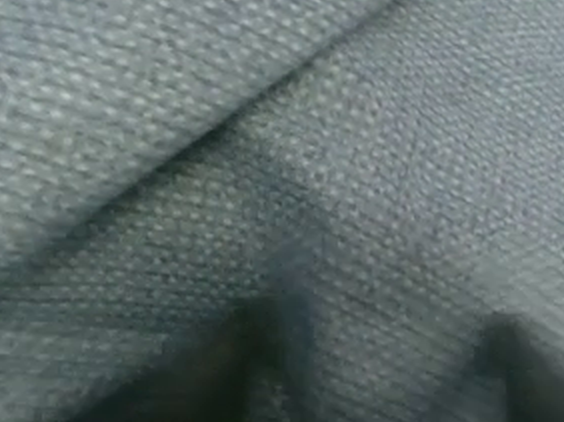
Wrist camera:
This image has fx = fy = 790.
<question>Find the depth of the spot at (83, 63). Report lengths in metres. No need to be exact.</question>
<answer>0.12 metres</answer>
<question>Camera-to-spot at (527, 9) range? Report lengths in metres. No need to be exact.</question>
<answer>0.17 metres</answer>
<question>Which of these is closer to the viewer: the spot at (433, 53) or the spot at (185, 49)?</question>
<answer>The spot at (185, 49)</answer>
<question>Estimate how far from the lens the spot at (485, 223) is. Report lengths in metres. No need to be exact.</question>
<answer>0.14 metres</answer>
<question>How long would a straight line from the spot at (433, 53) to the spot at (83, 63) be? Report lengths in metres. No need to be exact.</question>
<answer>0.07 metres</answer>
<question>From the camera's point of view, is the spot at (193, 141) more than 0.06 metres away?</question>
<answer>Yep</answer>
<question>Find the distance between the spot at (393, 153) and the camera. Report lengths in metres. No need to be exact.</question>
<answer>0.14 metres</answer>
